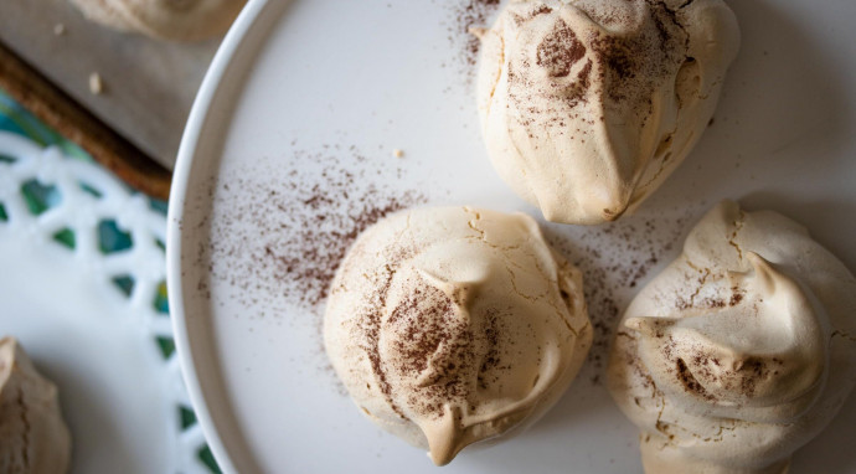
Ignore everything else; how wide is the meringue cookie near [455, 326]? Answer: 6.5 centimeters
